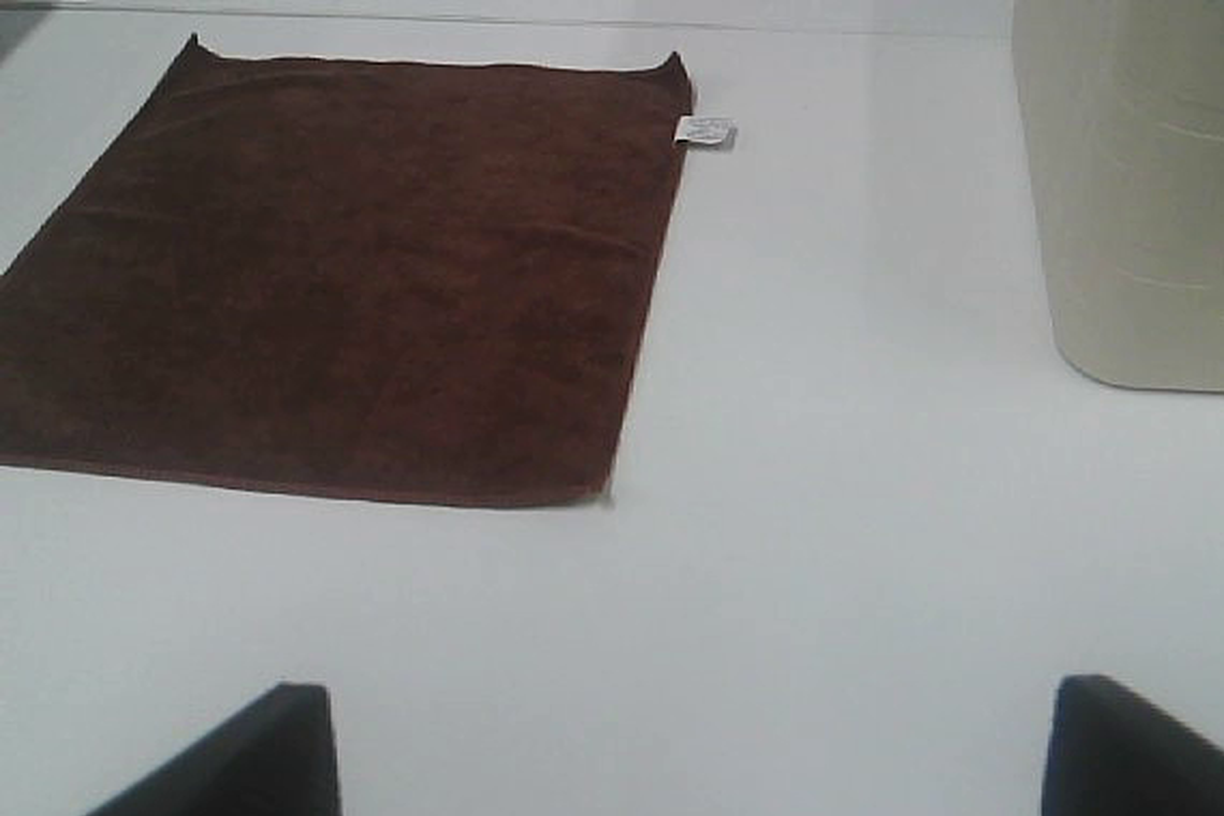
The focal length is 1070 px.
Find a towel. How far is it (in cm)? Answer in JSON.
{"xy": [346, 269], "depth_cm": 53.1}
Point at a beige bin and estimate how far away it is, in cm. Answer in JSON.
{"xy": [1203, 194], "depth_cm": 38.5}
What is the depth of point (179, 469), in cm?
45.6
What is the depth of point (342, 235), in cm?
54.7
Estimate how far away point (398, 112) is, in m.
0.61
